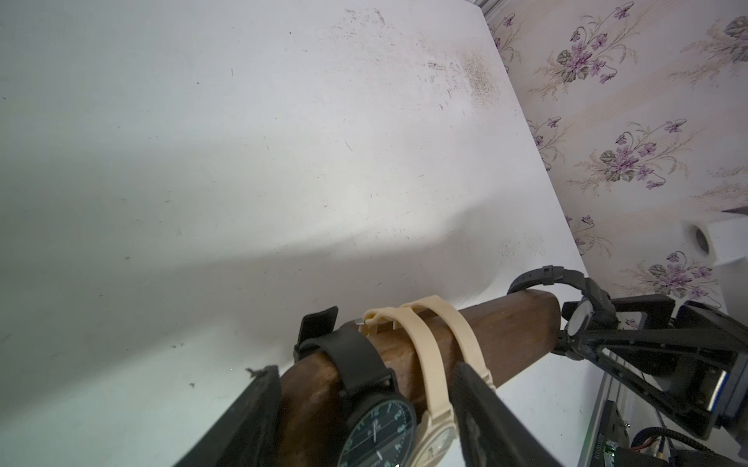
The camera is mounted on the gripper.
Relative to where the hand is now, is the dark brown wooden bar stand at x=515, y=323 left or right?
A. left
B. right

B.

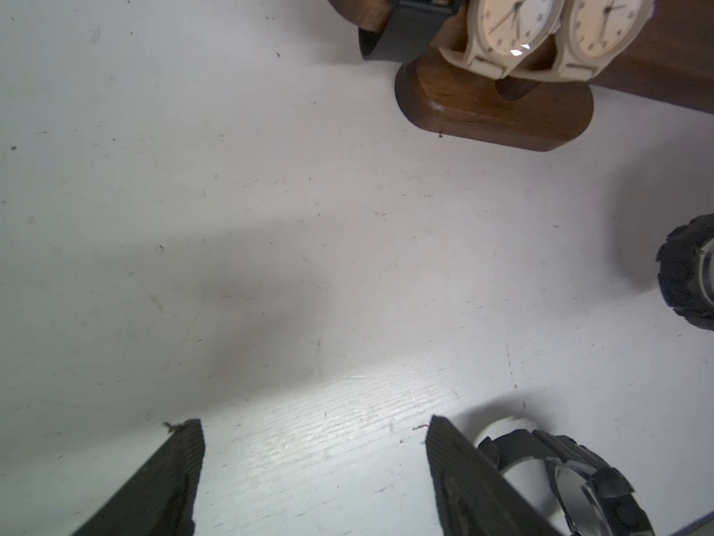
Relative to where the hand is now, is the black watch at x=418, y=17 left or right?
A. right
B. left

A.

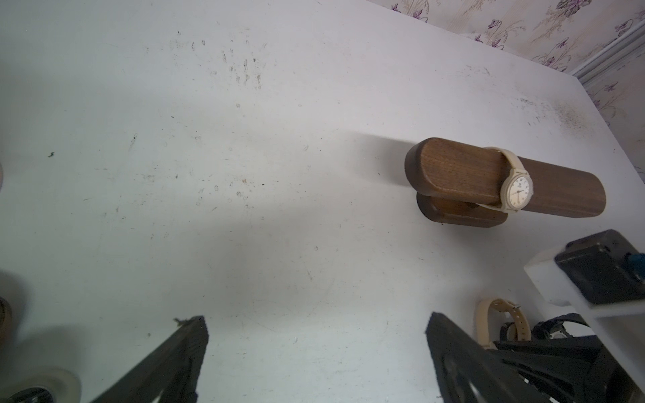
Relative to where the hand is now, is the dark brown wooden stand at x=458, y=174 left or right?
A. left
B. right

B.

